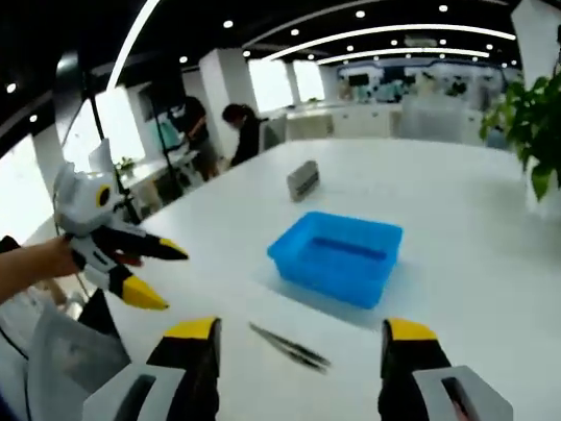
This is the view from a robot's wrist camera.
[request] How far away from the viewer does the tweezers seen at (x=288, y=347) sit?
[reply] I'd estimate 22.5 cm.
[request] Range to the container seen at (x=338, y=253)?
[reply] About 34.6 cm.
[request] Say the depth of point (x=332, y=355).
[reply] About 20.2 cm from the camera.
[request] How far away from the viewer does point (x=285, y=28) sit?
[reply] About 342.3 cm.
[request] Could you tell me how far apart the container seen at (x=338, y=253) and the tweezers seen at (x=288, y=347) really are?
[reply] Estimated: 17.5 cm.
